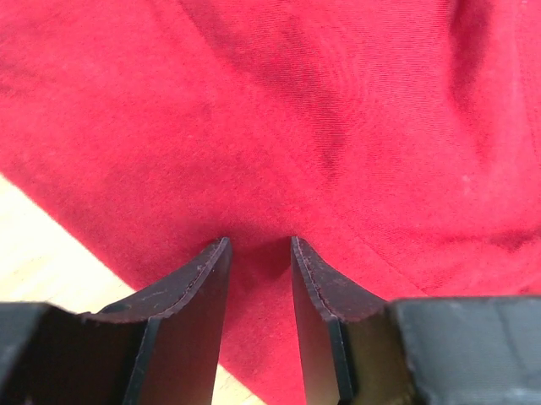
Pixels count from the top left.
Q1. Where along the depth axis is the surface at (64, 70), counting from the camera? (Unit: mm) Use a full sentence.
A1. From the lens, the surface at (64, 70) is about 122 mm away.

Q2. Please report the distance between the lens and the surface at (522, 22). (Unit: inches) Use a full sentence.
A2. The z-distance from the camera to the surface at (522, 22) is 5.9 in.

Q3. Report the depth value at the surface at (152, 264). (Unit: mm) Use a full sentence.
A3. From where the picture was taken, the surface at (152, 264) is about 147 mm away.

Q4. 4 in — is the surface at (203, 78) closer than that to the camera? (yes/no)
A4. no

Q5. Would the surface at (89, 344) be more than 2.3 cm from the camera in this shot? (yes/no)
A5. yes

